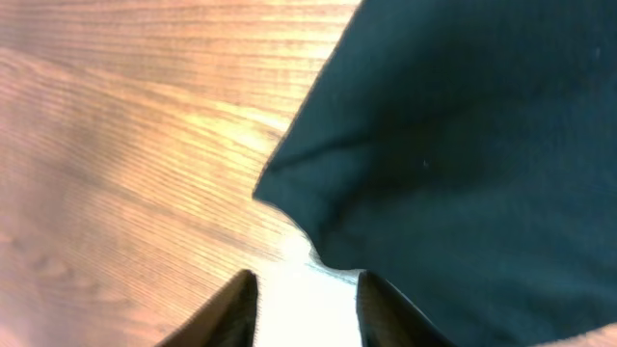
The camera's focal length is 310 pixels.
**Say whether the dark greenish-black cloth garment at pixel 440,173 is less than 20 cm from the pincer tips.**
Yes.

